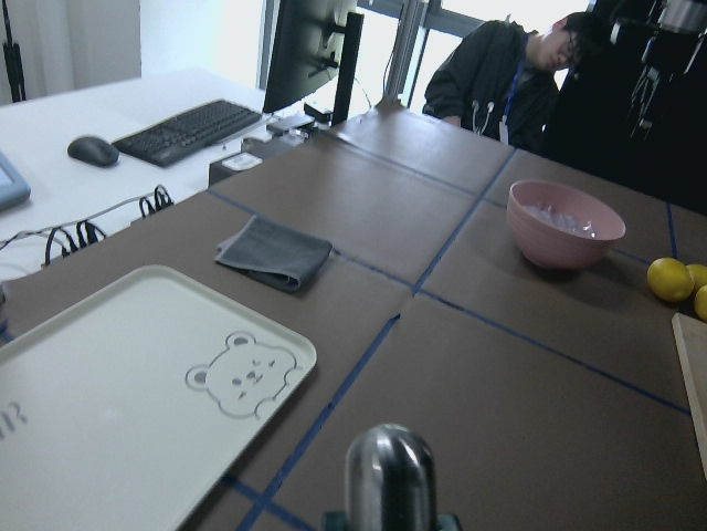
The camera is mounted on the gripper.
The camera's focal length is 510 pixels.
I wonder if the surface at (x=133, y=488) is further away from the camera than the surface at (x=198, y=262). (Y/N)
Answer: N
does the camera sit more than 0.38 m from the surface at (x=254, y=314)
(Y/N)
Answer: Y
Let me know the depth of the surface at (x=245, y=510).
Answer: Estimated at 0.419 m.
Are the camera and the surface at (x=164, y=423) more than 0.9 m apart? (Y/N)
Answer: N
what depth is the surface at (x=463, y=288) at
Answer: Depth: 0.721 m.
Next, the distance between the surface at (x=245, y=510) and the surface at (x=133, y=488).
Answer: 0.091 m
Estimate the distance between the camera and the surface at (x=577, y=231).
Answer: Its depth is about 0.823 m.
